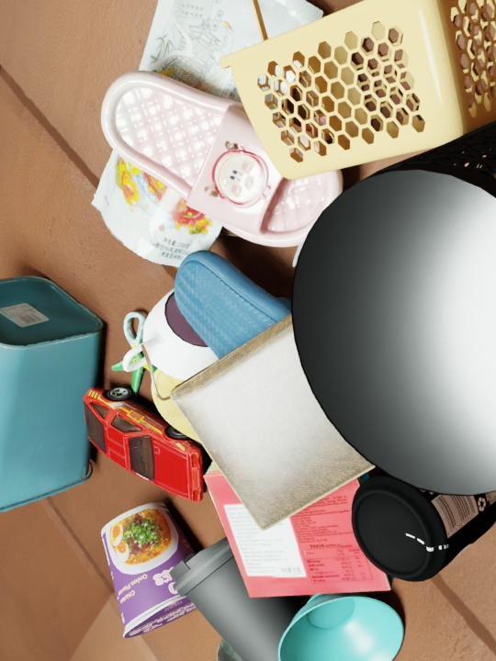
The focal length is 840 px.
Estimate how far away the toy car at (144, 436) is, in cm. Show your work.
Opposite edges: (83, 397), (203, 496)
Physical span across the line of sight ≈ 17.9 cm
Apparent span = √((203 − 83)² + (496 − 397)²) = 156 px
Depth = focal length × physical span ÷ apparent span = 840 × 17.9 ÷ 156 = 96.4 cm
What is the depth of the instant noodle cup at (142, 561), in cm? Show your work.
Opposite edges: (138, 506), (165, 625)
Physical span across the line of sight ≈ 14.2 cm
Apparent span = √((165 − 138)² + (625 − 506)²) = 122 px
Depth = focal length × physical span ÷ apparent span = 840 × 14.2 ÷ 122 = 97.8 cm
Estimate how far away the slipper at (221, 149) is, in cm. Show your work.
Opposite edges: (110, 84), (313, 225)
Physical span across the line of sight ≈ 20.6 cm
Apparent span = √((313 − 110)² + (225 − 84)²) = 247 px
Depth = focal length × physical span ÷ apparent span = 840 × 20.6 ÷ 247 = 70.1 cm
